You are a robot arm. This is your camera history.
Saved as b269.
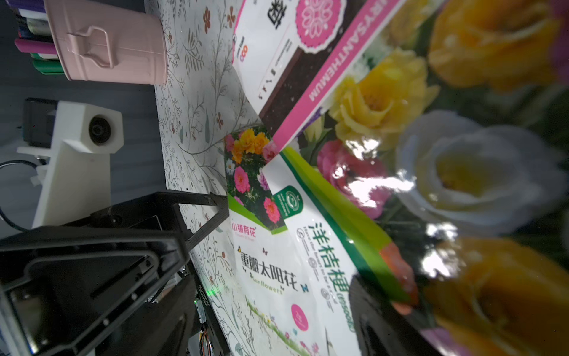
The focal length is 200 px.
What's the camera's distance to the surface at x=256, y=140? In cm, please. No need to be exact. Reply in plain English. About 13 cm from the camera.
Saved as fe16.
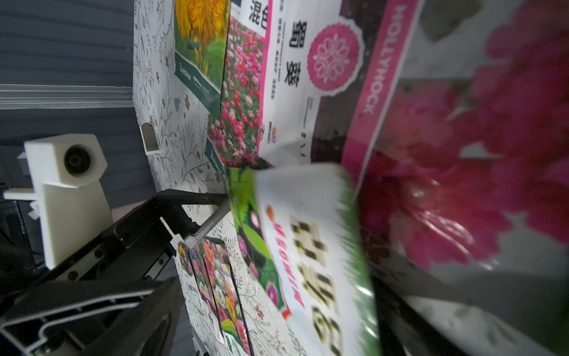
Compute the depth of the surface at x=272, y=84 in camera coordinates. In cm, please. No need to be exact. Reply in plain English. The camera is 12 cm from the surface at x=272, y=84.
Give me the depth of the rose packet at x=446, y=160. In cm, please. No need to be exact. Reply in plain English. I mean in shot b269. Maybe 6 cm.
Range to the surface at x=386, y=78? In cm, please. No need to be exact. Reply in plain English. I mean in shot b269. Looks like 7 cm.
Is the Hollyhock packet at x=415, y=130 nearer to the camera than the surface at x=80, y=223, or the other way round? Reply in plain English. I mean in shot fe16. Looks like the Hollyhock packet at x=415, y=130.
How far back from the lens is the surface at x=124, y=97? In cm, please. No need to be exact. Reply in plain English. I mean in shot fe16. Approximately 65 cm.
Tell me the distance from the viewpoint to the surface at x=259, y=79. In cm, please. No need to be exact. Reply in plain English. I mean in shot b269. Roughly 12 cm.
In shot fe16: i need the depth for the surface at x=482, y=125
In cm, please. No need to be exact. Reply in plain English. Approximately 6 cm.
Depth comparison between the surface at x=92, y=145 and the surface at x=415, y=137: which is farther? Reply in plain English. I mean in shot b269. Looks like the surface at x=92, y=145.
